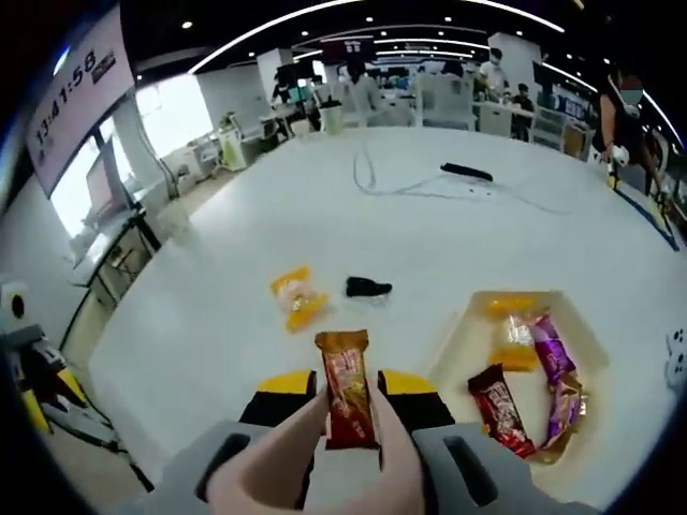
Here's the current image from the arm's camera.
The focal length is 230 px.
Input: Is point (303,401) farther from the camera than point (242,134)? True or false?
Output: False.
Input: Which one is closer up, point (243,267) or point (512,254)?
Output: Point (512,254).
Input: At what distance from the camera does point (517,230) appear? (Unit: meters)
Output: 0.280 metres.
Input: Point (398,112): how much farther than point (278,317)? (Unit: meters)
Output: 1.730 metres.
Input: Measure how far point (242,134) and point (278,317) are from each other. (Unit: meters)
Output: 3.701 metres.
